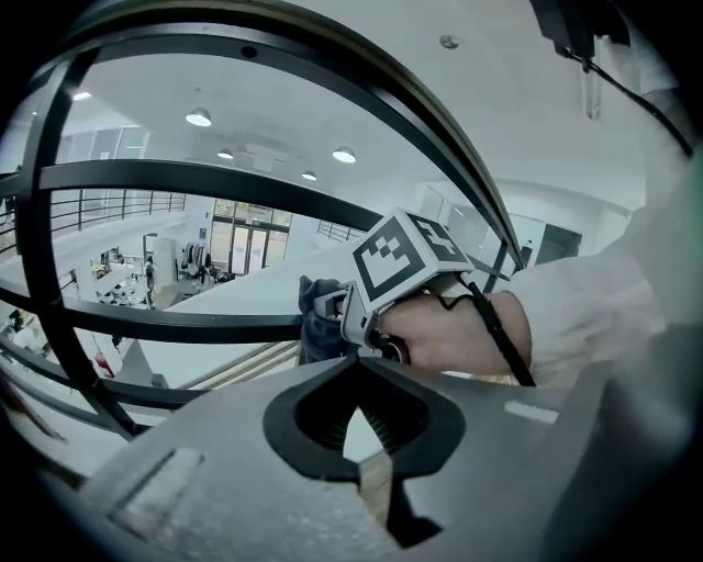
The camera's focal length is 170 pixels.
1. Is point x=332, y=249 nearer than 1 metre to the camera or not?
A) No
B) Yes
A)
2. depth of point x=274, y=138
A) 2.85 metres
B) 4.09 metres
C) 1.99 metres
B)
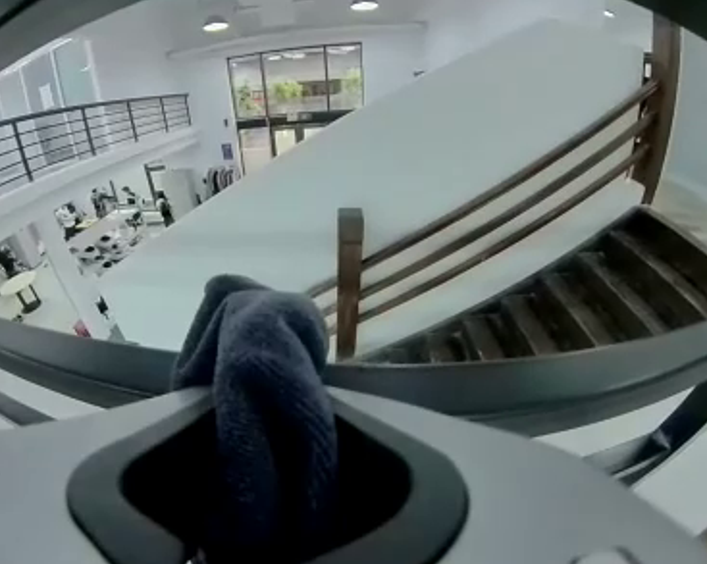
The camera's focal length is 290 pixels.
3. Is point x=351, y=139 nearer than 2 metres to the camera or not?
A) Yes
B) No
A)
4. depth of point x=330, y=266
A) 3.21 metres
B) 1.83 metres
B)
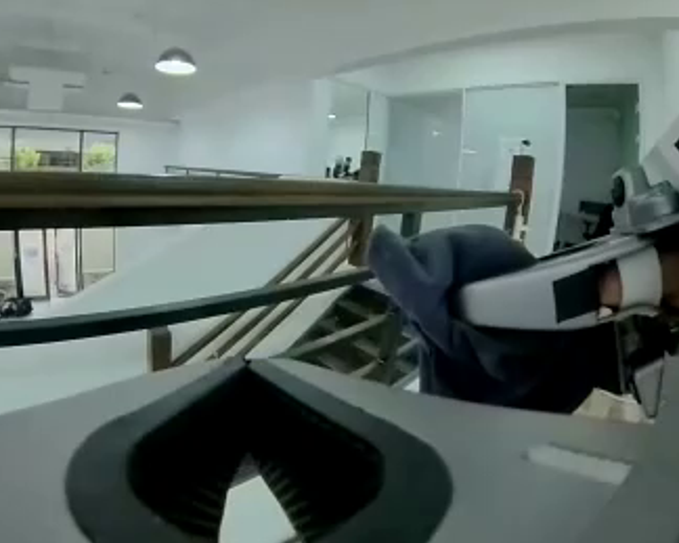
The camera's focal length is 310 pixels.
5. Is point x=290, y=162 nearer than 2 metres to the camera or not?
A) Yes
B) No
B)
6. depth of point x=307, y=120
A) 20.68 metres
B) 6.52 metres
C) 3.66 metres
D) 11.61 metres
C)
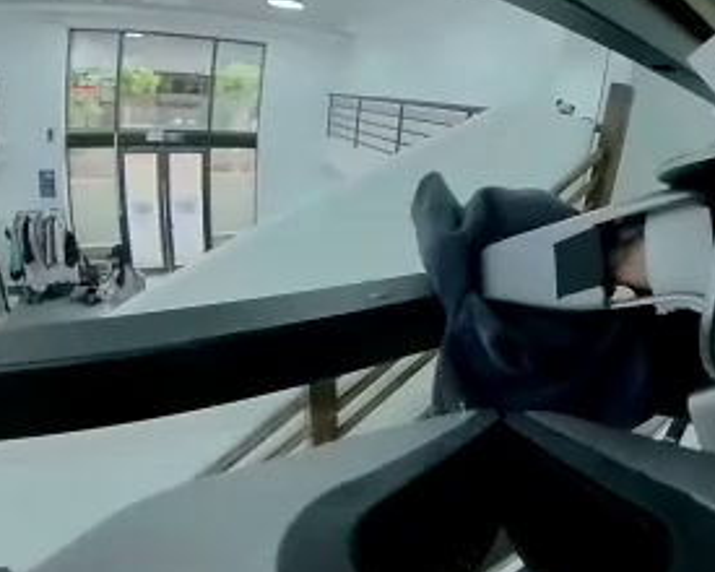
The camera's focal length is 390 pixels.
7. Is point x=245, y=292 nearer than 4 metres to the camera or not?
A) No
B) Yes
B)
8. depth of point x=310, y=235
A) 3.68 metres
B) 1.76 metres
B)
